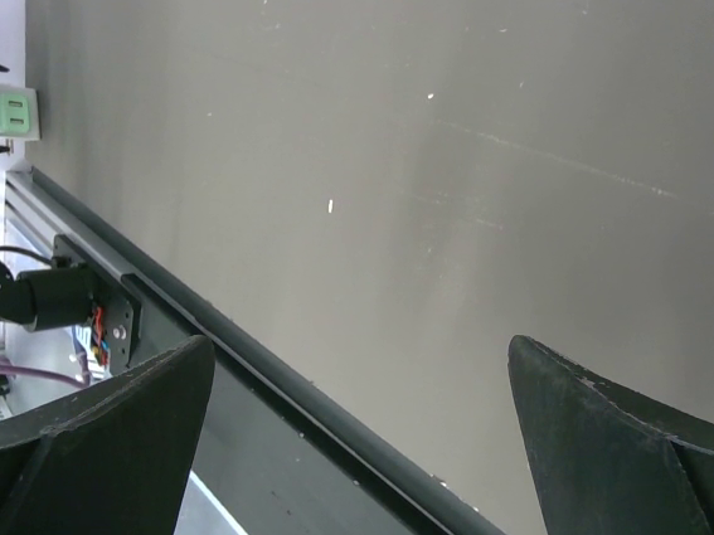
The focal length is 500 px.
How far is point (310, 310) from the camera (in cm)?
32.4
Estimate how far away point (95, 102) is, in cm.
49.1
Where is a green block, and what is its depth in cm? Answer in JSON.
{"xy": [10, 107], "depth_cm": 53.2}
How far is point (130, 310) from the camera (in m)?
0.47
